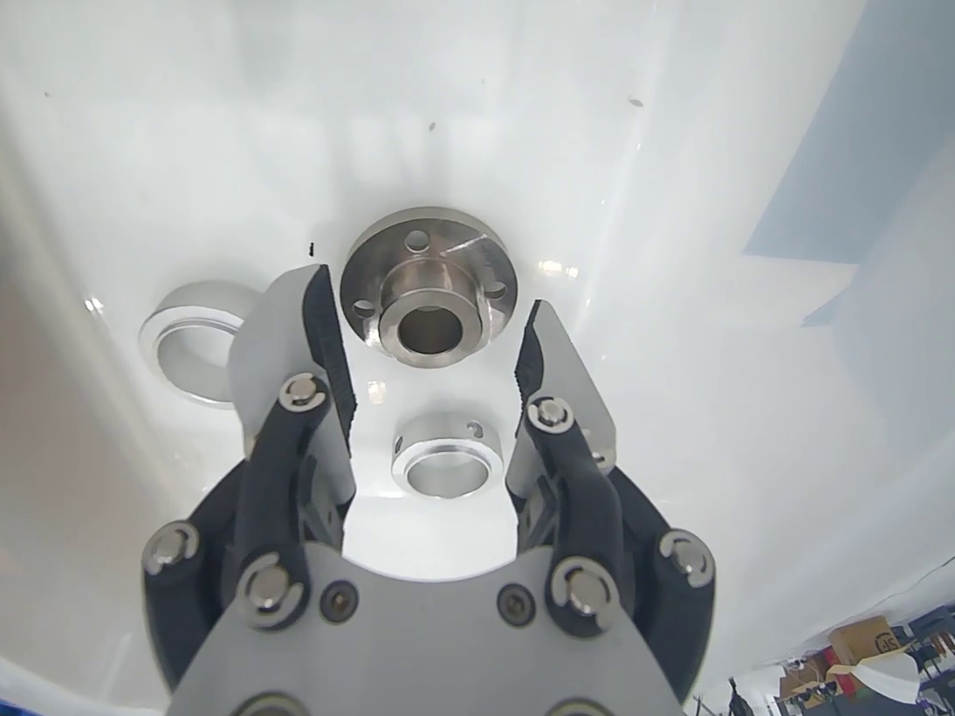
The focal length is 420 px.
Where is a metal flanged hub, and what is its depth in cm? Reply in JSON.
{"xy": [427, 285], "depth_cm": 11.5}
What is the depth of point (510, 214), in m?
0.13
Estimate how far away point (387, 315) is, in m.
0.12
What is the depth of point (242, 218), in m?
0.13
